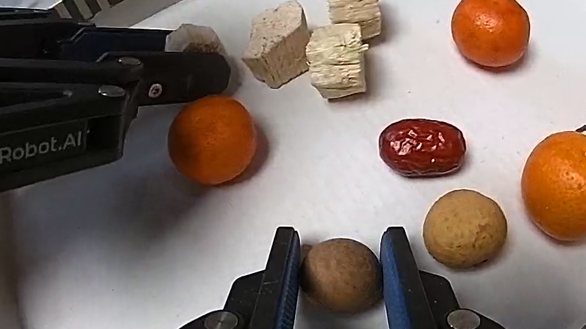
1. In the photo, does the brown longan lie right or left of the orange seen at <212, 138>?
right
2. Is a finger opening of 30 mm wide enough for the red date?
yep
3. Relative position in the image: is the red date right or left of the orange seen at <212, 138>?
right
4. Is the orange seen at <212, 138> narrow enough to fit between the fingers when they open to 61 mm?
yep
